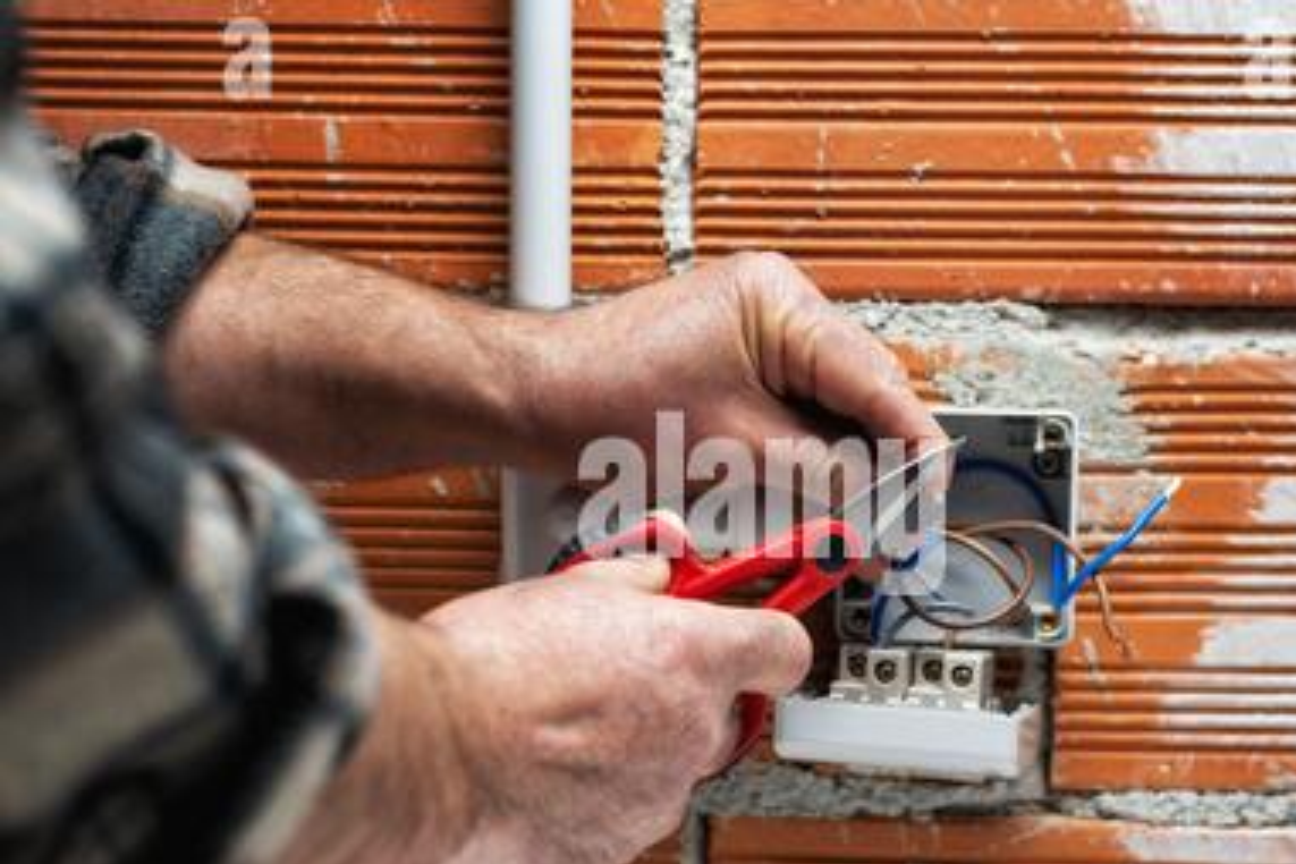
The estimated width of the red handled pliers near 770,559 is 5.4 cm.
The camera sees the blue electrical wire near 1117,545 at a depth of 78.5 cm.
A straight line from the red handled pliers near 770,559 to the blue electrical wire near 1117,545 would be 11.7 cm long.
